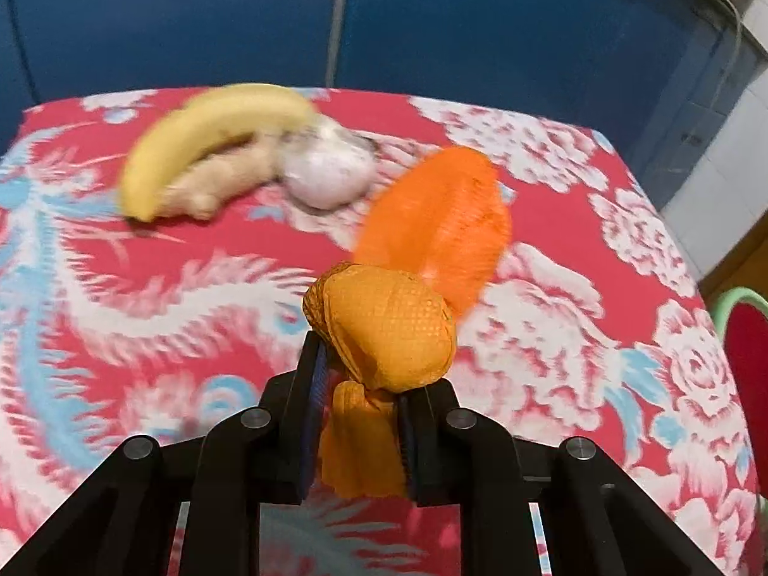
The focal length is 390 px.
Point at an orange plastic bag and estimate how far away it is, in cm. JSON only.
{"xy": [439, 225], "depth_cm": 17.7}
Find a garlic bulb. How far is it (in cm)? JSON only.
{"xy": [327, 164], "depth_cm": 19.9}
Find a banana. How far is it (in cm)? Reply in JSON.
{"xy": [221, 116], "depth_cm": 22.2}
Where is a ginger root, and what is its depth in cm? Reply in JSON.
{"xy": [221, 176], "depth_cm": 20.0}
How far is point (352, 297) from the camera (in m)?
0.094
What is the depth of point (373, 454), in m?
0.091
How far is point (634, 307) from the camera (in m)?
0.207
